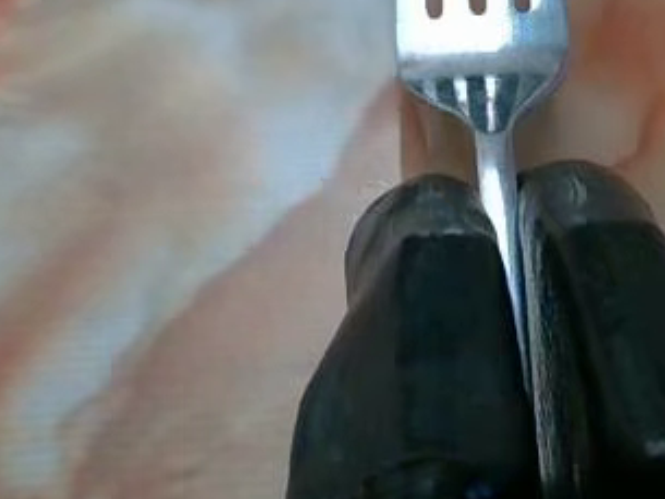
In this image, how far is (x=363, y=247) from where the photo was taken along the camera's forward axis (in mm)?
105

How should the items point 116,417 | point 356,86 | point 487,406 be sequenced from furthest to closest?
point 356,86, point 116,417, point 487,406

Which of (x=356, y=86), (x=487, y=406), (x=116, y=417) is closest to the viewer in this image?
(x=487, y=406)

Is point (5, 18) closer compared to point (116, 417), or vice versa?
point (116, 417)

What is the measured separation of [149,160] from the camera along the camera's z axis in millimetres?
134

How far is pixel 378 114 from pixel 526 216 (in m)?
0.04

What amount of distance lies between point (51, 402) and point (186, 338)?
0.059ft

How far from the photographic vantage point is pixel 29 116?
0.465 feet

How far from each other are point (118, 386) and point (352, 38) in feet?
0.22

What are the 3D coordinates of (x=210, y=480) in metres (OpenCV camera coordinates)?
(-0.014, 0.027, 0.106)

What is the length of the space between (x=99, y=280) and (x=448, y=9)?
2.44 inches

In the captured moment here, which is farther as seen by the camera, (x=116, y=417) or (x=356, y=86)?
(x=356, y=86)

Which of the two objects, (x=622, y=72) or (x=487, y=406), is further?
(x=622, y=72)

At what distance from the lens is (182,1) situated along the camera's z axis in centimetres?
15.4

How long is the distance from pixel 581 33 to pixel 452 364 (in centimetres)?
9.0

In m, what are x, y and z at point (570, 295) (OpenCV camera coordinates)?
(0.020, 0.004, 0.075)

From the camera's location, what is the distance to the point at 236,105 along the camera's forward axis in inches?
5.44

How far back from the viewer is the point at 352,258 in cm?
11.0

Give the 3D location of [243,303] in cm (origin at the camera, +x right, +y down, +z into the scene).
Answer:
(-1.2, 0.7, 11.8)

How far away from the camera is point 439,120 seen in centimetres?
13.1

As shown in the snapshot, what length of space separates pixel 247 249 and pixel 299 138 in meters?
0.02

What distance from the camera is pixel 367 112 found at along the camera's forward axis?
0.439 feet

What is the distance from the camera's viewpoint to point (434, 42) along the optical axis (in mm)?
123
